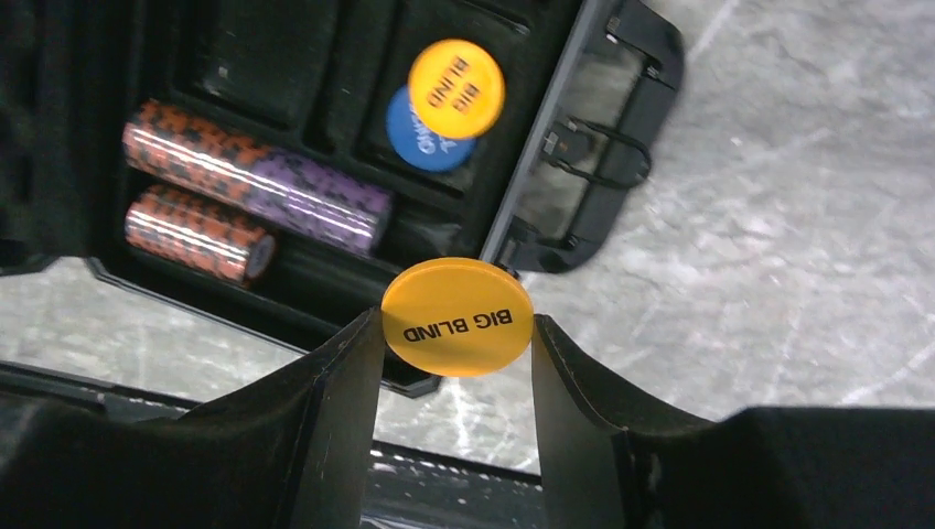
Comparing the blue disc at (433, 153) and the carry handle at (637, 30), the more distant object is the blue disc.
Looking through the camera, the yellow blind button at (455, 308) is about 5.4 in away.
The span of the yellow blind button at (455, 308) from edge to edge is 1.7 in.
